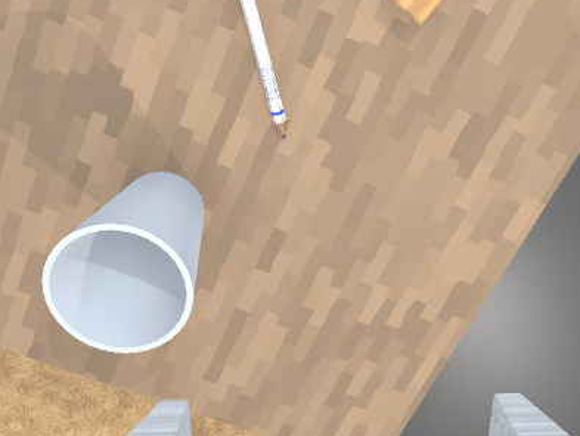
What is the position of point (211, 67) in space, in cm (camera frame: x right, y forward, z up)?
(-4.3, 33.1, 8.2)

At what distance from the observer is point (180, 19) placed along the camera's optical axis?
12.65 inches

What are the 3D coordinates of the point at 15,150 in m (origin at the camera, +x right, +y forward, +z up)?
(-0.156, 0.356, 0.039)

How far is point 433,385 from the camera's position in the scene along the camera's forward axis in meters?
0.417

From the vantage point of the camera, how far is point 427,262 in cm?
37.7

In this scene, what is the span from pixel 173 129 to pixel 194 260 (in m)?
0.088

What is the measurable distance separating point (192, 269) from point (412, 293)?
0.521 feet

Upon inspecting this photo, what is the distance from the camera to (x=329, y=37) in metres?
0.322

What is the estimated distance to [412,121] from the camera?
0.340 m

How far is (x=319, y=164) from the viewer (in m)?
0.353

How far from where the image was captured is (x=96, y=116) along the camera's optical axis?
1.133ft

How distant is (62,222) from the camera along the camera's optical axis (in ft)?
1.227
